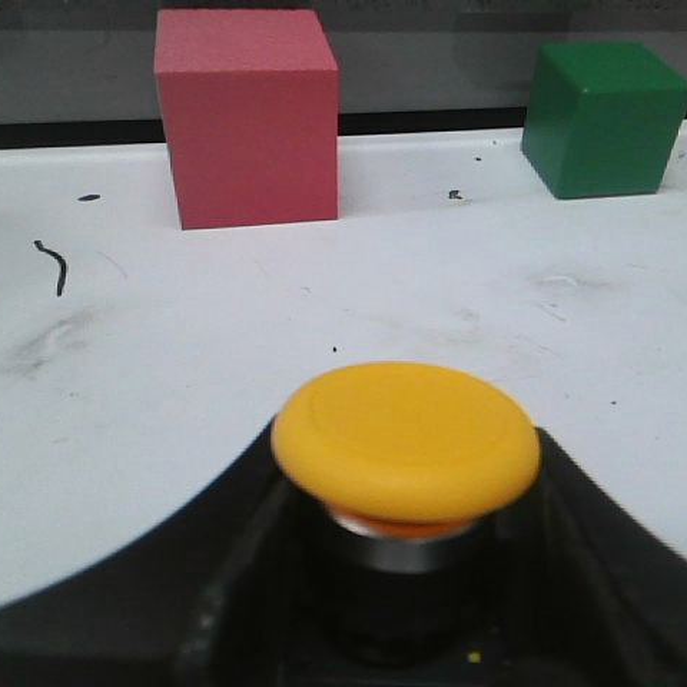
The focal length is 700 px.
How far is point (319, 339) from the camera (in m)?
0.224
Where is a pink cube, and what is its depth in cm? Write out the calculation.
Location: (248, 78)
Edges: (163, 119), (337, 119)
Size in the image = 337 - 163 = 174 px
Physical size: about 5.7 cm
Depth = focal length * physical size / size in the image = 700 * 5.7 / 174 = 22.9 cm
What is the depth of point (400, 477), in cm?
9.0
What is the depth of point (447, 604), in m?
0.095
